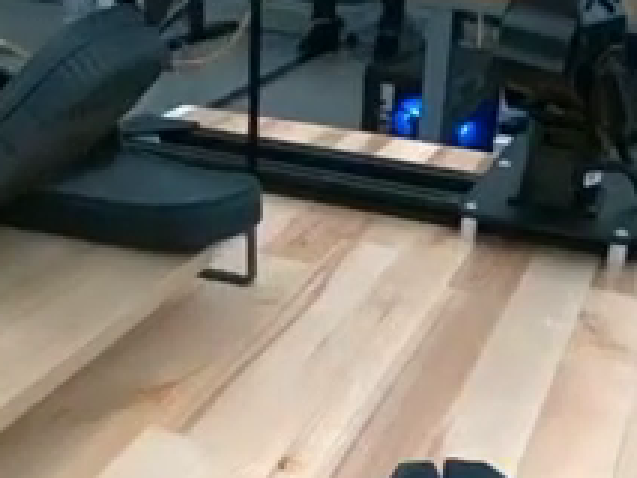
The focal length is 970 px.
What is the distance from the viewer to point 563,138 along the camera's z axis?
2.279ft

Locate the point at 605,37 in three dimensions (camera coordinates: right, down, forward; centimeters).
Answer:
(18.8, -13.1, 64.2)

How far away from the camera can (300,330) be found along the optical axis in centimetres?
57.6

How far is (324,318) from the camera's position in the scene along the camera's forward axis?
0.594m

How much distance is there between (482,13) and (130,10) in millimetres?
1706

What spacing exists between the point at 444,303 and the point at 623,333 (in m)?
0.113

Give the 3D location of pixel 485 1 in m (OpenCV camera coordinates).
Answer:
(0.347, -0.485, 2.042)

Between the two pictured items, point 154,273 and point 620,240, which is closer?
point 154,273

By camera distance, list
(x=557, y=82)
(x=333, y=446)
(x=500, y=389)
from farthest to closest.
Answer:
(x=557, y=82), (x=500, y=389), (x=333, y=446)

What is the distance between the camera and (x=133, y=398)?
0.503 meters

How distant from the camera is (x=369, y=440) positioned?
0.475 metres

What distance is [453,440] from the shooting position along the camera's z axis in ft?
1.566

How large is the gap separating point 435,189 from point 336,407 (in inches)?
12.36

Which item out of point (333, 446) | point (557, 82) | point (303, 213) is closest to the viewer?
point (333, 446)

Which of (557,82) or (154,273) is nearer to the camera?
(154,273)

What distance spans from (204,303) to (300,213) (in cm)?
16.8

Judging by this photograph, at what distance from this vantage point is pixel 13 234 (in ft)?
1.885

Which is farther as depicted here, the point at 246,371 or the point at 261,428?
the point at 246,371

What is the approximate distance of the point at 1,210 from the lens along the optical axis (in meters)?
0.579

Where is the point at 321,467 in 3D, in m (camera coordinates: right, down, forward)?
(0.002, 0.109, 0.453)

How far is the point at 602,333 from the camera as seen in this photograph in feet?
1.937

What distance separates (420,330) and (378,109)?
2.294 m

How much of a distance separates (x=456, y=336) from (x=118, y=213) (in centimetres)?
21.0
